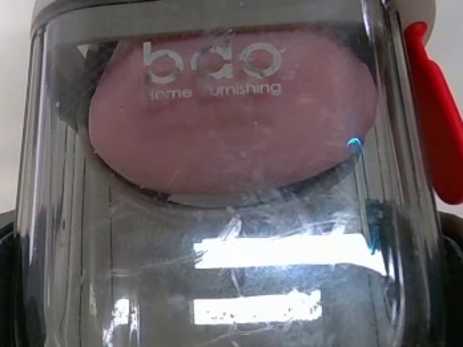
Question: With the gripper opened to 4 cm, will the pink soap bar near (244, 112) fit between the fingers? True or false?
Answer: True.

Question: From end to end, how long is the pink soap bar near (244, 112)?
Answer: ~4.6 cm.

